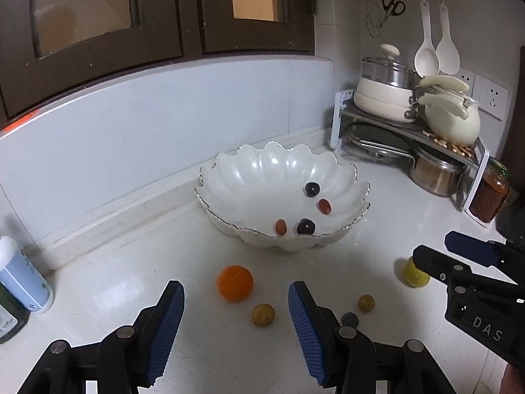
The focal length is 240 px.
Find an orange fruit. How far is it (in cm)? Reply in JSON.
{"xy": [235, 283], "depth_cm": 28.0}
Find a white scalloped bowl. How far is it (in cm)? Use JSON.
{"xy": [250, 188], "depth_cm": 46.2}
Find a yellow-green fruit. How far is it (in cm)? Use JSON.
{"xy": [416, 279], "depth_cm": 25.7}
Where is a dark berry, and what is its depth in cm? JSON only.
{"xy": [312, 188], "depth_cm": 42.4}
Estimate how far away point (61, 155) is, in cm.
28.1
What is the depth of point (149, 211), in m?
0.41
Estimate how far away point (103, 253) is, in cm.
36.9
